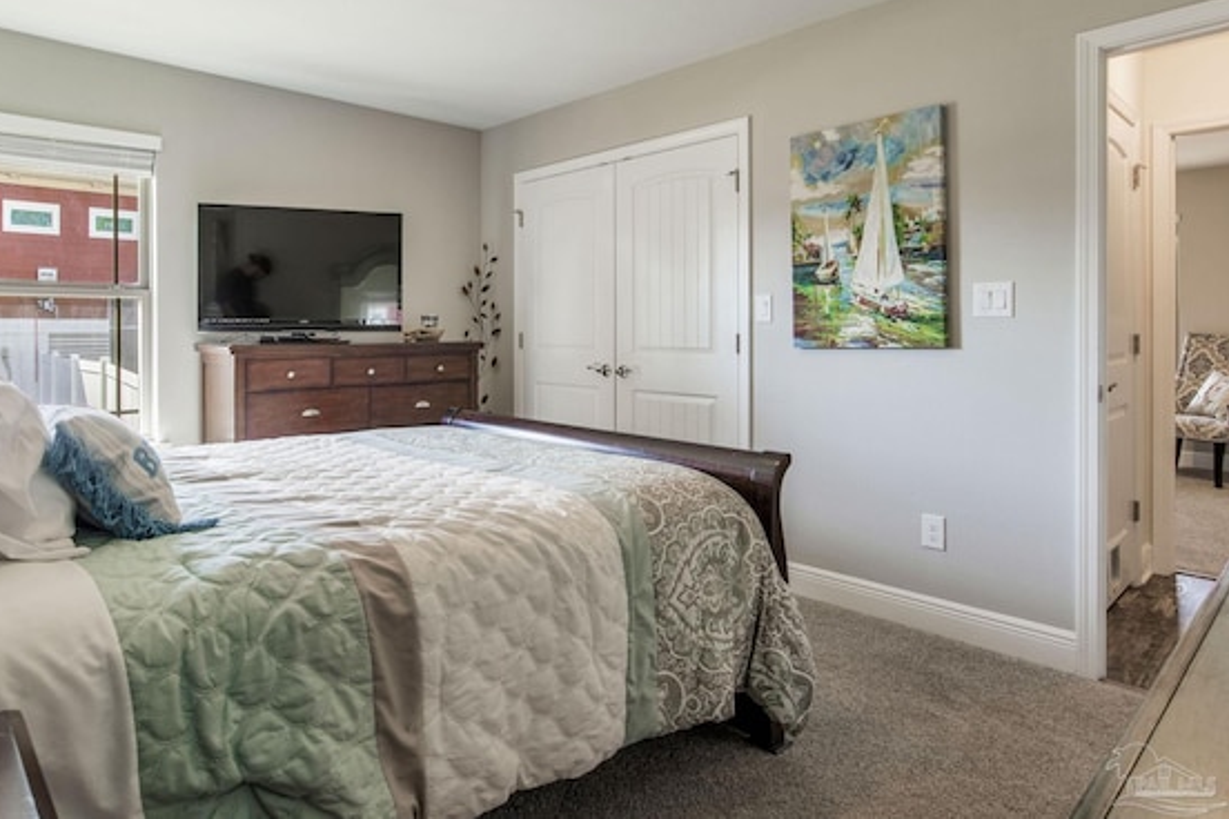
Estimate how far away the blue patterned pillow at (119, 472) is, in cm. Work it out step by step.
Edges: (47, 406), (164, 536)
Actual size ~ 32.6 cm
Apparent size = sqrt((164 - 47)**2 + (536 - 406)**2) = 175 px
Focal length ~ 780 px
Depth = focal length * actual size / apparent size = 780 * 32.6 / 175 = 145.3 cm
